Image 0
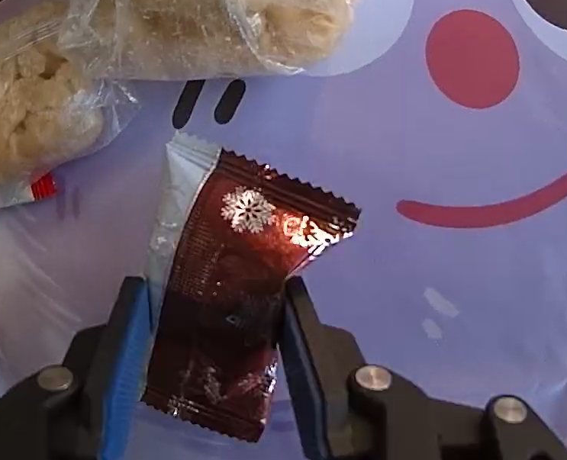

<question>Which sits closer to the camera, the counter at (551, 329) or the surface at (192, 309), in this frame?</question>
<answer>The surface at (192, 309)</answer>
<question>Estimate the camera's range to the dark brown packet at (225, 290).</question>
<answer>About 4.5 in</answer>
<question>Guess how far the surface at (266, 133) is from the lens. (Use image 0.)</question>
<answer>About 5.8 in</answer>
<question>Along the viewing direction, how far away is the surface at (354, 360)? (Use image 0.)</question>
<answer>About 3.7 in</answer>
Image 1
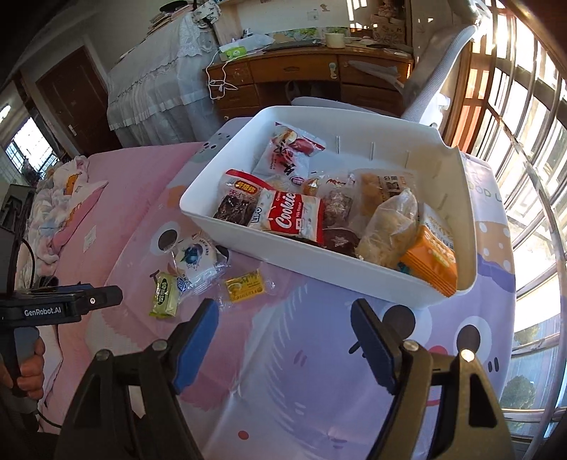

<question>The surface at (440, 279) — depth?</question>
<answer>About 4.9 in</answer>
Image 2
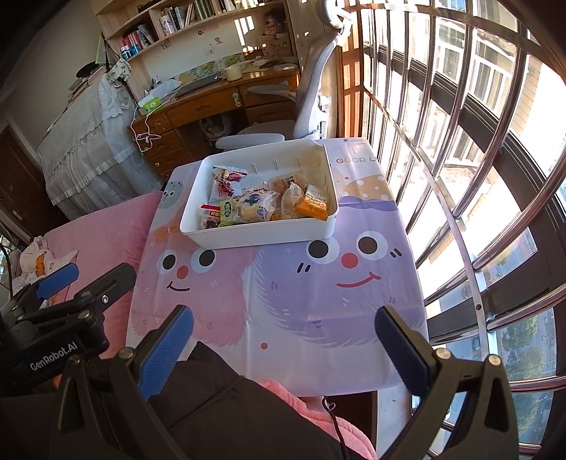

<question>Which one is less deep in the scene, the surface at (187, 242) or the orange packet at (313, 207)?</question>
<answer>The orange packet at (313, 207)</answer>
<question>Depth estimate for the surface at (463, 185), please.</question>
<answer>About 11.8 in</answer>
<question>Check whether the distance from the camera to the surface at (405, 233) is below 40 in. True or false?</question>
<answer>True</answer>
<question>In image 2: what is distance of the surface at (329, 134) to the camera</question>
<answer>About 39.9 in</answer>
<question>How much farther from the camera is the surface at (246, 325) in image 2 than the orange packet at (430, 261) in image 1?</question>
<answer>9.7 in</answer>
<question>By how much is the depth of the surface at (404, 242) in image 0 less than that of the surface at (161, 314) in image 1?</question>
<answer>3.9 in</answer>
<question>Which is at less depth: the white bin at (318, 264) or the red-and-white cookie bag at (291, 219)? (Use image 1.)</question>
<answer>The white bin</answer>
